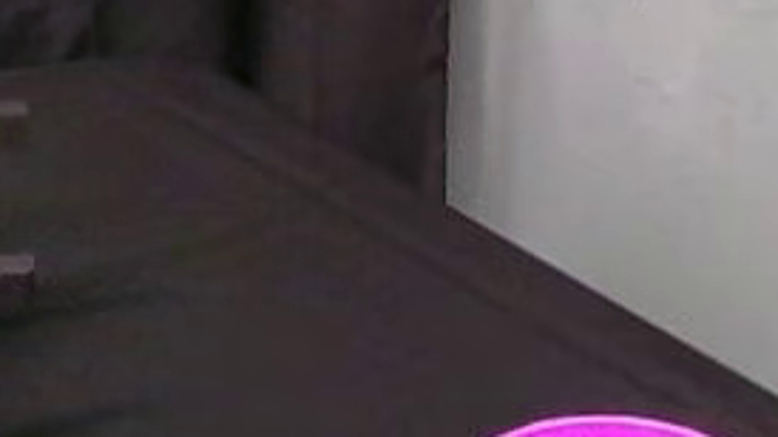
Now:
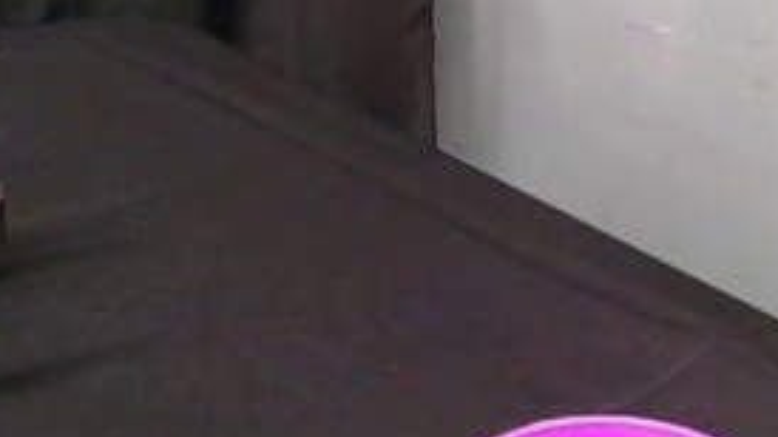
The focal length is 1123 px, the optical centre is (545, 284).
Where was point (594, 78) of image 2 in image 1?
[604, 130]
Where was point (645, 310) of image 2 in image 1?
[648, 381]
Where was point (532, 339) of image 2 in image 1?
[537, 407]
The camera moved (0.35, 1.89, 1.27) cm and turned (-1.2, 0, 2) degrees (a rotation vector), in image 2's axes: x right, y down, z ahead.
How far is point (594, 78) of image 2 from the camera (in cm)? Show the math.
In image 1: (604, 130)
Lens distortion: small
With the camera's turn undone = (604, 130) rotated by (1.2, 0, -2) degrees = (598, 104)
Disparity in y = 104 - 78 = 26 px
Pixels from centre = 104 - 284 = -180 px
Depth = (focal length * move down - pixels from centre * move ahead) / disparity = (1123 * 1.89 - (-180) * 1.27) / 26 = (2122.47 - (-228.6)) / 26 = 2351.07 / 26 = 90.4 cm
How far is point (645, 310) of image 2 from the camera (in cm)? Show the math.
In image 1: (648, 381)
Lens distortion: small
With the camera's turn undone = (648, 381) rotated by (1.2, 0, -2) degrees = (651, 354)
Disparity in y = 354 - 310 = 44 px
Pixels from centre = 354 - 284 = 70 px
Depth = (focal length * move down - pixels from centre * move ahead) / disparity = (1123 * 1.89 - 70 * 1.27) / 44 = (2122.47 - 88.9) / 44 = 2033.57 / 44 = 46.2 cm
